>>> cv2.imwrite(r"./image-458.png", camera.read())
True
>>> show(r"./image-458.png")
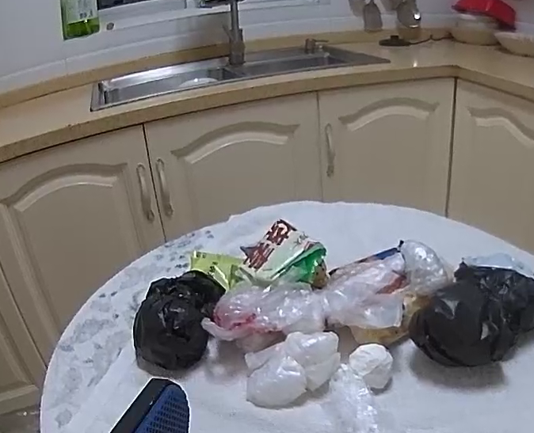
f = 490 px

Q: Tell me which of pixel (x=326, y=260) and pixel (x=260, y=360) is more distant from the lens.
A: pixel (x=326, y=260)
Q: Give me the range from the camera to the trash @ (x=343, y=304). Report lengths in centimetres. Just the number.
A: 44.9
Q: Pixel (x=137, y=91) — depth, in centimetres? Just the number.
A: 128.0
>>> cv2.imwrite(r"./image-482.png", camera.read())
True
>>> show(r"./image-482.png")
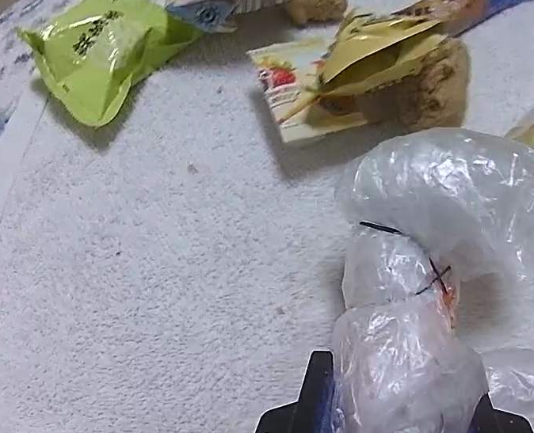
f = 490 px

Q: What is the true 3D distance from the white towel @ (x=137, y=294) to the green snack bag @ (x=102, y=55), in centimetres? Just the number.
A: 11.2
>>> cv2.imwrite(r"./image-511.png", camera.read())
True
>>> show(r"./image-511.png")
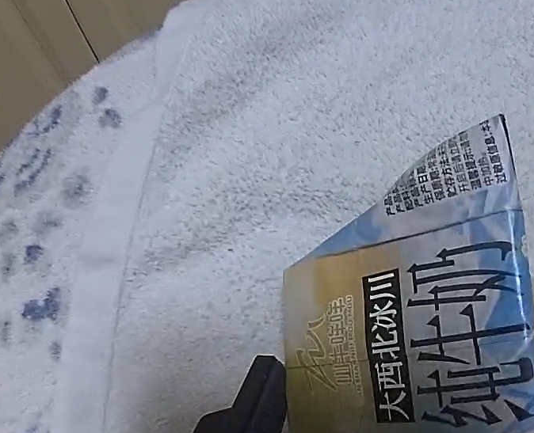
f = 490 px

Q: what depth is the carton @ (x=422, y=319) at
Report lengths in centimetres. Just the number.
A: 9.0
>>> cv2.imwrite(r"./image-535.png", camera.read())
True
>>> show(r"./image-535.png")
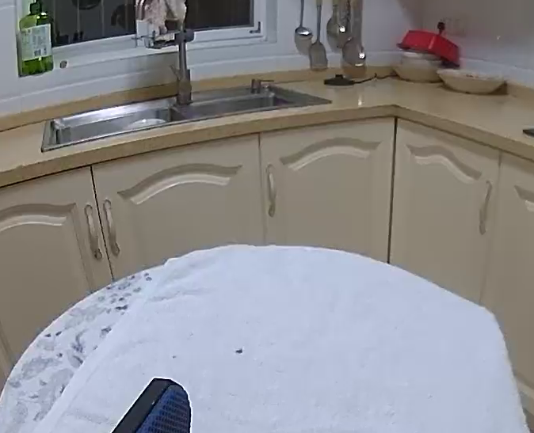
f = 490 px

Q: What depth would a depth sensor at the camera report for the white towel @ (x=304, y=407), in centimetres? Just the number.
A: 42.9
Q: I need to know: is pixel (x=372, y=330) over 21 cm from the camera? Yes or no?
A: yes
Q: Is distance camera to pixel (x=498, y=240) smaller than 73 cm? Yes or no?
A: no
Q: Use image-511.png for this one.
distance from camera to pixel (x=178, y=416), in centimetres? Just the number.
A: 14.2
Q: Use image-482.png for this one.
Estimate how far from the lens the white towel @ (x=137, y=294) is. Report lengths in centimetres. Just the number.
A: 18.4
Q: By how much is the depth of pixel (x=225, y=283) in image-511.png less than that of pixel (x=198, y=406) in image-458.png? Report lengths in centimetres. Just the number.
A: 26.6
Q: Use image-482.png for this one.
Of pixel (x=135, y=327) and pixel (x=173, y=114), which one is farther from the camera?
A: pixel (x=173, y=114)
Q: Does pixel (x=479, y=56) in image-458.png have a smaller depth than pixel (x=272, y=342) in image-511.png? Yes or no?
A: no
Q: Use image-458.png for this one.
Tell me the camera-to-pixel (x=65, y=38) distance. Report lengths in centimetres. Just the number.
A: 144.2
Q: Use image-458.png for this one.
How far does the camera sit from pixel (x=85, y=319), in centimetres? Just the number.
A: 55.9
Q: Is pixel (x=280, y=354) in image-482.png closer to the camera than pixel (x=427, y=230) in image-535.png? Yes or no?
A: yes
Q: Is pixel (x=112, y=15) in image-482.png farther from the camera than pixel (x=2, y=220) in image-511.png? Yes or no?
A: yes
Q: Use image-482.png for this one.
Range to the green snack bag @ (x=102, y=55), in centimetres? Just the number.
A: 21.4
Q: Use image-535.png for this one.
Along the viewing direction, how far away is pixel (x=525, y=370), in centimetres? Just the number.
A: 112.2
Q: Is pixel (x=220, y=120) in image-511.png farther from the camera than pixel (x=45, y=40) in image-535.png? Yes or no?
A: no
